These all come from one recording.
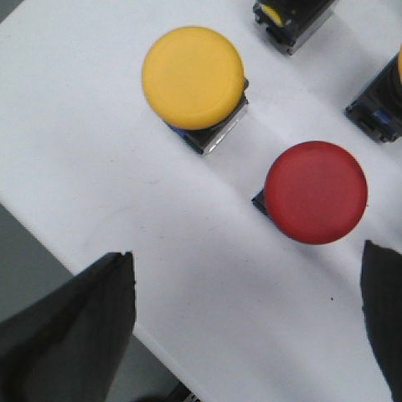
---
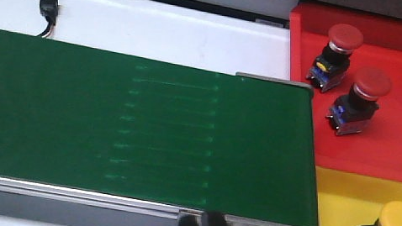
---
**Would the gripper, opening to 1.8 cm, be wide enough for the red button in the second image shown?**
no

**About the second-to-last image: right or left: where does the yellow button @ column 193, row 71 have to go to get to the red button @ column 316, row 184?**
right

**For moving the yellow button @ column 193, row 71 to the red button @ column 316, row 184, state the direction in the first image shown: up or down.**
down

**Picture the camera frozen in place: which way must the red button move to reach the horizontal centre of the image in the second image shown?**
left

